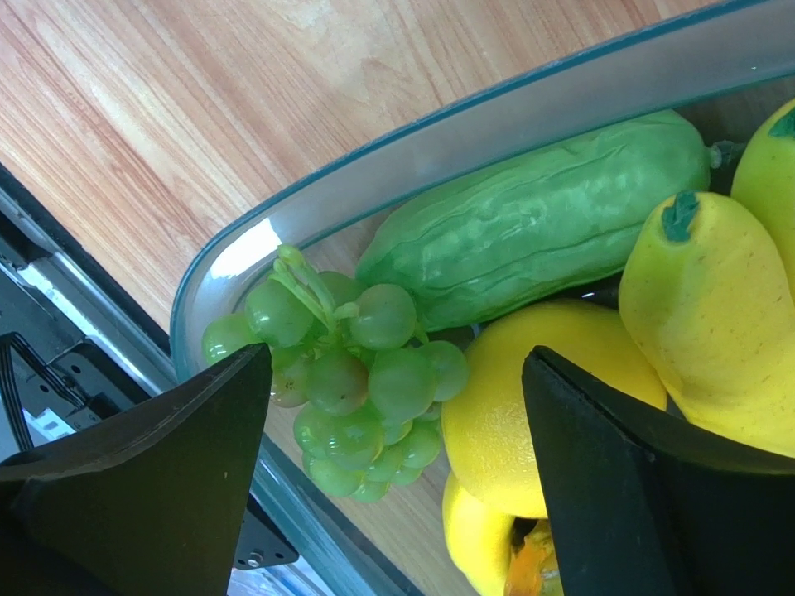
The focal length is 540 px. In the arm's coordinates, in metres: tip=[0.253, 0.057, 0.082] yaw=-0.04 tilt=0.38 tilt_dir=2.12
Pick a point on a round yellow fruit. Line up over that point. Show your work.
Round yellow fruit: at (569, 325)
Spot straight below the gripper: (392, 357)
Offset right in the image ≈ 0.049 m
Offset up in the image ≈ 0.001 m
Image right, in the arm's axes = (cos(yaw), sin(yaw)) = (cos(-0.04), sin(-0.04)) = (0.999, -0.040)
Image up, in the arm's axes = (-sin(yaw), cos(yaw)) = (0.040, 0.999)
Move = offset right · image right + offset up · image up = 0.049 · (0.999, -0.040) + 0.001 · (0.040, 0.999) = (0.049, -0.001) m
Target = tip + move = (0.253, 0.057) + (0.049, -0.001) = (0.302, 0.056) m
Length of the move = √(0.049² + (-0.001)²) = 0.049 m
Lined up to begin with (within 0.02 m)? 0.049 ≥ 0.02, so no
